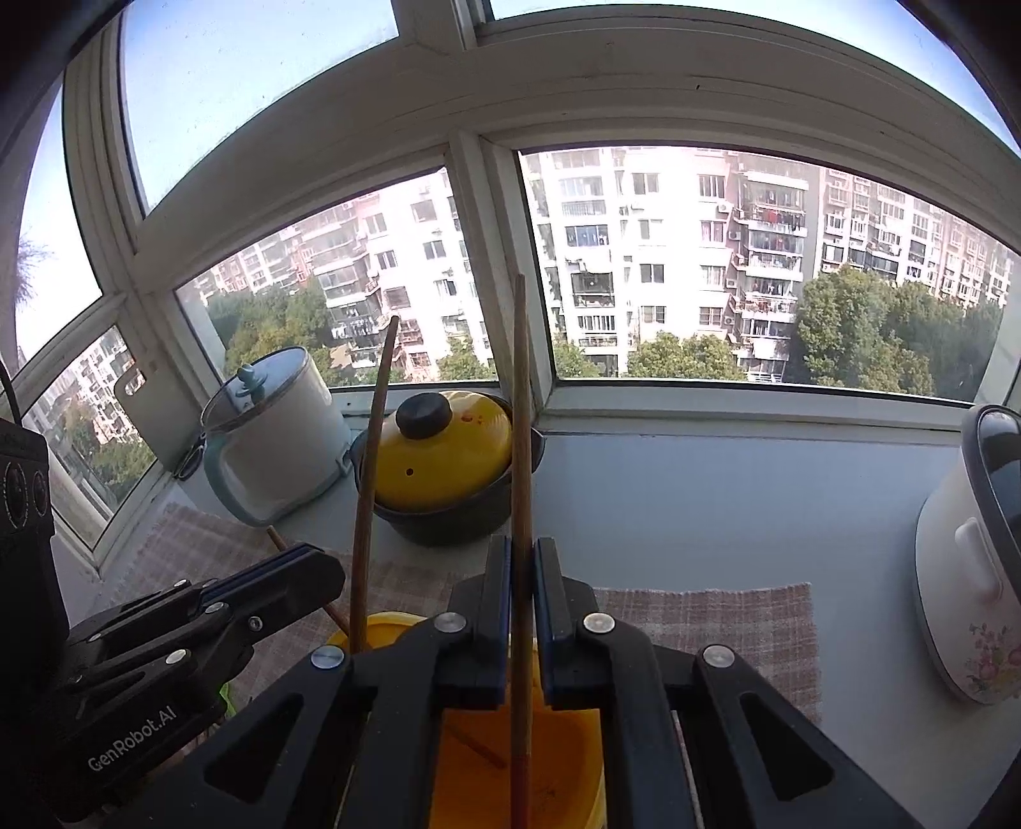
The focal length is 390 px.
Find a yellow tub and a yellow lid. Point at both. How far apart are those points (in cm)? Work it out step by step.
Yellow tub: at (473, 766), depth ≈ 20.7 cm
Yellow lid: at (445, 444), depth ≈ 32.8 cm
Offset across the image ≈ 23.0 cm
Depth offset = 32.8 - 20.7 = 12.1 cm
Straight-line distance = √(offset across the image² + depth offset²) = √(23.0² + 12.1²) = 26.0 cm
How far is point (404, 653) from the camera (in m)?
0.068
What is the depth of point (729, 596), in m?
0.270
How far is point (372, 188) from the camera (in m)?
0.344
